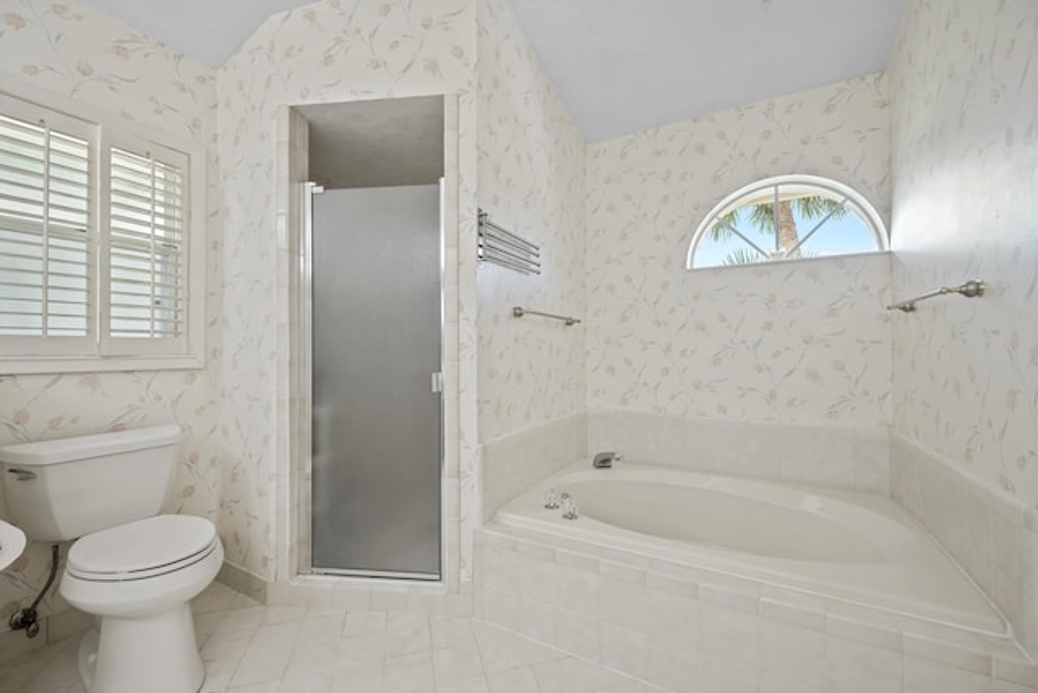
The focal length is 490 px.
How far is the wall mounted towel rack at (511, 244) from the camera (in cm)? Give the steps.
Edge pixels: (477, 232), (540, 272)
True size ≈ 31.9 cm
Size in pixels = √((540 − 477)² + (272 − 232)²) = 75 px
Distance = focal length × true size ÷ size in pixels = 490 × 31.9 ÷ 75 = 208.4 cm
